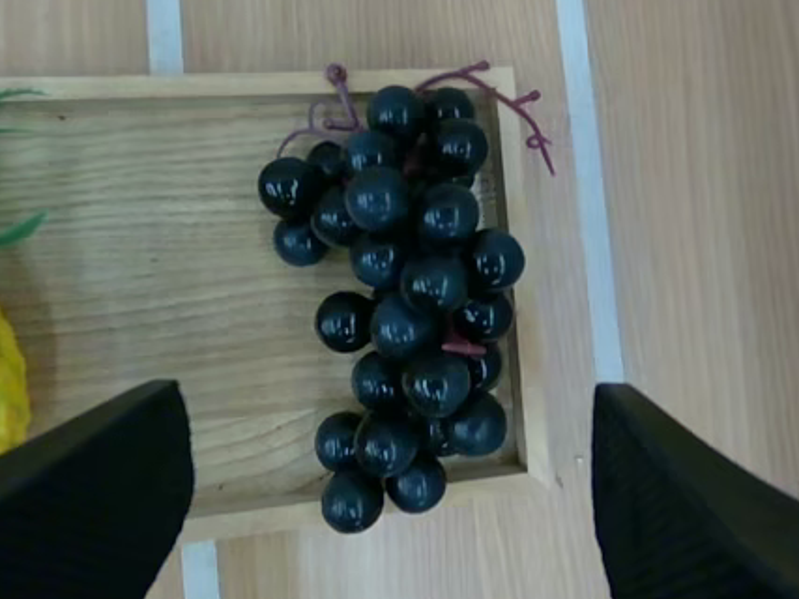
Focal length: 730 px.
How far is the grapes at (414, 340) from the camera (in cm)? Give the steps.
True size ~ 13.6 cm
Opposite edges: (367, 103), (445, 490)
Size in the image = sqrt((445 - 367)**2 + (490 - 103)**2) = 395 px
Distance from the camera = focal length * true size / size in the image = 730 * 13.6 / 395 = 25.1 cm
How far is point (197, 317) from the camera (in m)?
0.265
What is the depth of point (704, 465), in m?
0.084
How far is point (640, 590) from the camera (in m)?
0.089
